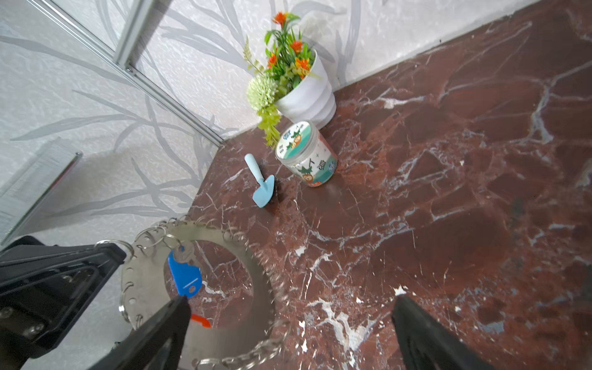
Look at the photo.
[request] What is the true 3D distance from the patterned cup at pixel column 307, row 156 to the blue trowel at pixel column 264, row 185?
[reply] 187 mm
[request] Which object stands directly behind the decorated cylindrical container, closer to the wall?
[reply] A potted plant with flowers stands behind the container.
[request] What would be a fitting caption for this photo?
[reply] A robot gripper's view of a marble-patterned surface with a potted plant, a decorated container and a small trowel near the wall.
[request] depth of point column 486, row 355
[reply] 179 mm
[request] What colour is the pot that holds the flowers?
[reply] The flower pot is white.
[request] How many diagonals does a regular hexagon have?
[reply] Nine diagonals
